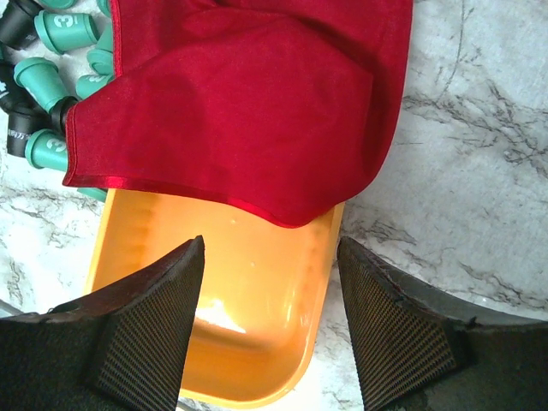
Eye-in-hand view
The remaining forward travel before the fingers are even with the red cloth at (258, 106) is 5.0 inches.
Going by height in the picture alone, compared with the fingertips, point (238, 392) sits lower.
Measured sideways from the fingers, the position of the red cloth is 0.3 inches left.
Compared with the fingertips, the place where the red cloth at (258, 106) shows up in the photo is higher.
